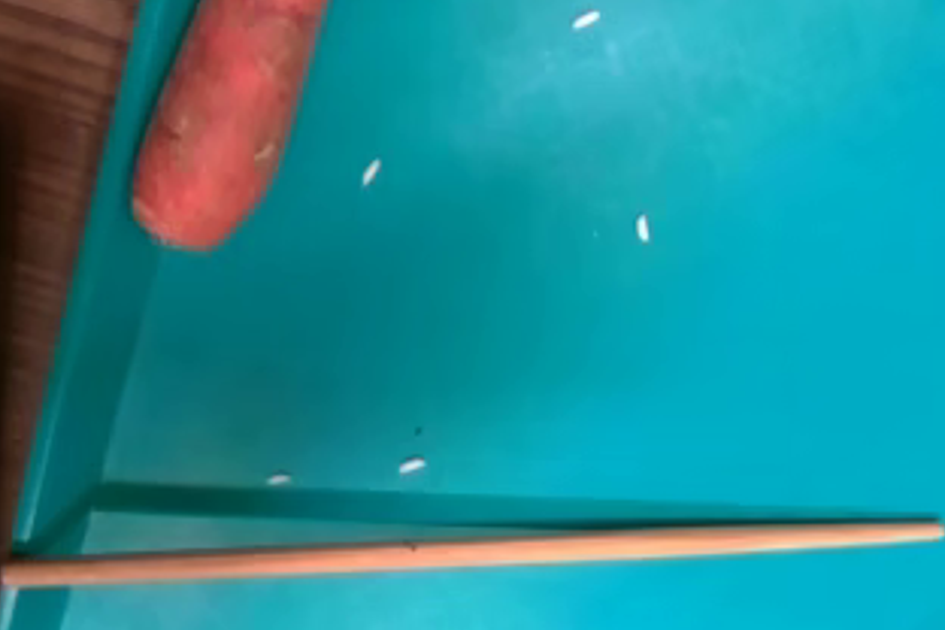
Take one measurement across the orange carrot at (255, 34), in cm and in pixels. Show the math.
True size ~ 2.4 cm
Opposite edges: (196, 13), (310, 54)
Size in the image = sqrt((310 - 196)**2 + (54 - 13)**2) = 121 px
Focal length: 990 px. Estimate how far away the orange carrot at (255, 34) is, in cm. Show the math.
Distance = focal length * true size / size in the image = 990 * 2.4 / 121 = 19.6 cm
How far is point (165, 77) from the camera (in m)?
0.215
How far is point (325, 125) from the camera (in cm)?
22.3
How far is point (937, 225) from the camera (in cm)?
22.7
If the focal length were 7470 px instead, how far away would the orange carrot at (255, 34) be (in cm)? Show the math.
Distance = focal length * true size / size in the image = 7470 * 2.4 / 121 = 148.2 cm
